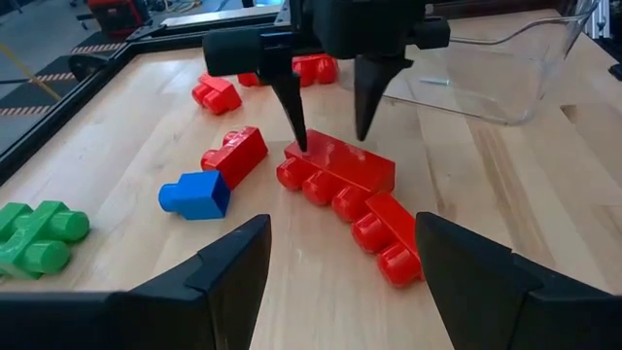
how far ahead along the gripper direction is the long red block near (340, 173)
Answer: The long red block near (340, 173): 14.9 cm.
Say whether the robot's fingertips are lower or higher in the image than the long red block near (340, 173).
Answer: The robot's fingertips are lower in the image.
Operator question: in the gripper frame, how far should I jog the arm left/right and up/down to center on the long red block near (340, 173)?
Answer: Move the gripper 1.2 cm right and 3.0 cm down.
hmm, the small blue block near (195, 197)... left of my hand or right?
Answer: That's left.
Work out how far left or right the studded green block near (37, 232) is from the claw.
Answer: It's 25.1 cm left.
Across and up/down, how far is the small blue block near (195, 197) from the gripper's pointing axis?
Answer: Go 11.2 cm left and 5.2 cm down.
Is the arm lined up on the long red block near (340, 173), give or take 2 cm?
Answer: nope
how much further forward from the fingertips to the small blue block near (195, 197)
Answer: It's 15.1 cm.
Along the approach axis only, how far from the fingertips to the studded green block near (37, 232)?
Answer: That'd be 14.1 cm.
